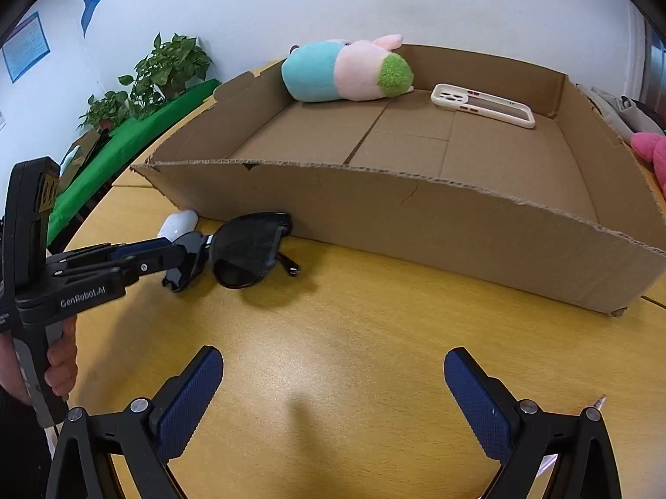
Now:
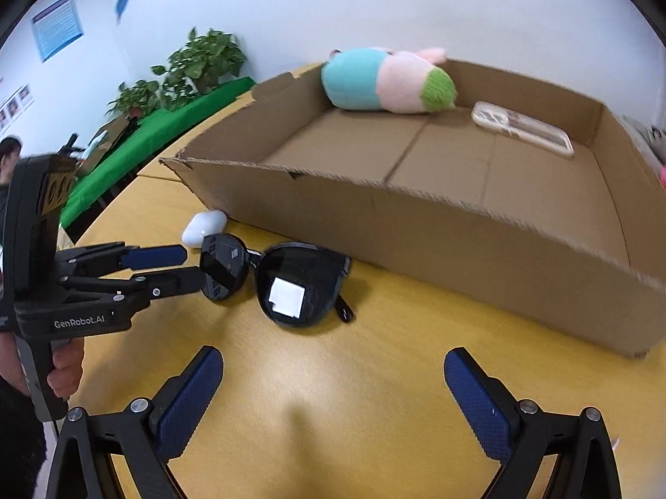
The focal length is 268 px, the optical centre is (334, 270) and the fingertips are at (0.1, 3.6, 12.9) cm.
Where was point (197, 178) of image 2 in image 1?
[166, 181]
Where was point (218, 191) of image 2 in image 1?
[187, 191]
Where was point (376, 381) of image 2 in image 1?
[360, 362]
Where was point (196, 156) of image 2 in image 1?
[163, 159]
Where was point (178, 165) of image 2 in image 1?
[147, 170]
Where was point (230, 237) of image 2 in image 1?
[200, 234]
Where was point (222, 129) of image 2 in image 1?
[188, 132]
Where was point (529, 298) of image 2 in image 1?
[491, 262]
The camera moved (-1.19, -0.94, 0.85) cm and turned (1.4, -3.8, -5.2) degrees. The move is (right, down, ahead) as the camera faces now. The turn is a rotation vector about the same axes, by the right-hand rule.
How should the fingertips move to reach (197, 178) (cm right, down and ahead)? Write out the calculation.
Same point in image 1: (166, 181)
Lens distortion: too large to triangulate
Depth ≈ 19.9 cm
Right of the camera ≈ -11.8 cm
Down from the camera ≈ -7.9 cm
From the fingertips = (right, down, depth) - fingertips = (-11.8, -7.9, 19.9) - (0.1, 3.6, 12.9) = (-11.9, -11.5, 7.0) cm
Between the fingers? no
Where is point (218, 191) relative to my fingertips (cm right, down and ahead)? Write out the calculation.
Same point in image 1: (187, 191)
Lens distortion: too large to triangulate
Depth ≈ 20.3 cm
Right of the camera ≈ -9.8 cm
Down from the camera ≈ -6.6 cm
From the fingertips = (right, down, depth) - fingertips = (-9.8, -6.6, 20.3) - (0.1, 3.6, 12.9) = (-9.9, -10.2, 7.4) cm
Between the fingers? no
